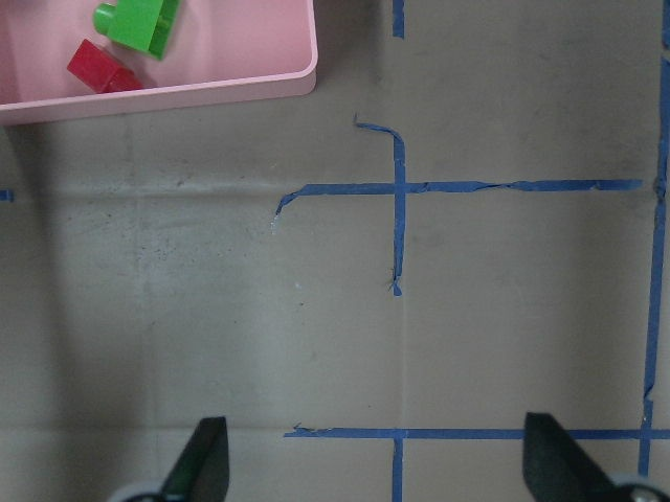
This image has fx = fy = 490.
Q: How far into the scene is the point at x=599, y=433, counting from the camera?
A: 47.0 cm
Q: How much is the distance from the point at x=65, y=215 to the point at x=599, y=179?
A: 50.2 cm
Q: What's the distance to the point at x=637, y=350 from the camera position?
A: 45.9 cm
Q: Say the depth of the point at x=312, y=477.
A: 48.8 cm
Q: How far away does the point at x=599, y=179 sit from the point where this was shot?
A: 44.3 cm
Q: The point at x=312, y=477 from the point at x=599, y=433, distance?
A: 28.4 cm
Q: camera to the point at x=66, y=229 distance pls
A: 46.9 cm
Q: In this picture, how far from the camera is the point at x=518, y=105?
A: 43.8 cm
